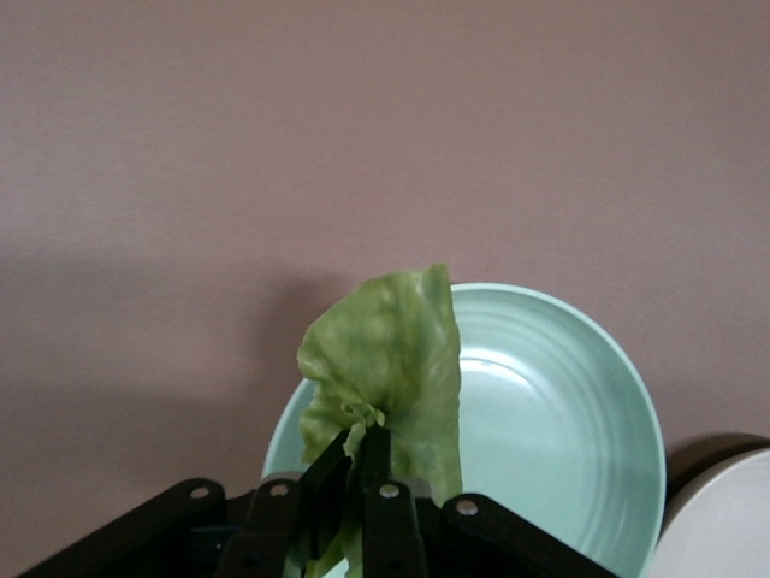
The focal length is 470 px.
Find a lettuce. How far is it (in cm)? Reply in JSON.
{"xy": [380, 354], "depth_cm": 15.3}
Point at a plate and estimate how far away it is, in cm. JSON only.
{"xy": [562, 444], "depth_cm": 23.3}
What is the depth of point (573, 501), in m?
0.232
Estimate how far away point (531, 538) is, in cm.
9.9
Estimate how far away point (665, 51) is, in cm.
26.3
